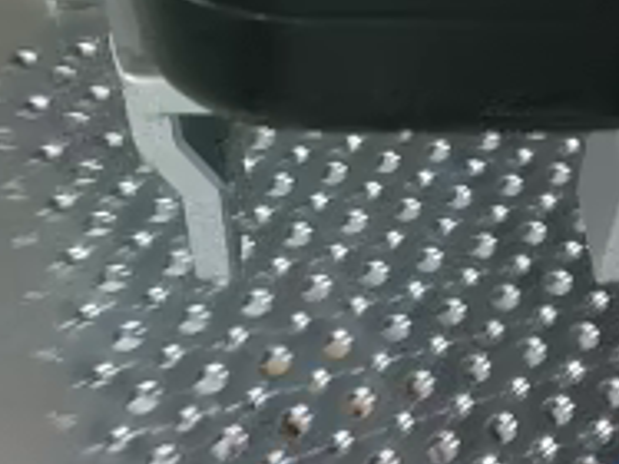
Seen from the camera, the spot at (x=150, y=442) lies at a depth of 0.288 m.
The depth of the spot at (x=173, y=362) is 0.304 m.
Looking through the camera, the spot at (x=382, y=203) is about 0.340 m away.
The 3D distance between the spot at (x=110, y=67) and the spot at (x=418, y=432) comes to 0.164 m.
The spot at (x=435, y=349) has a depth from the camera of 0.316 m.
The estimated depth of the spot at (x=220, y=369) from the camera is 0.302 m.
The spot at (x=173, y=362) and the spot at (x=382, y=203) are 0.089 m apart.
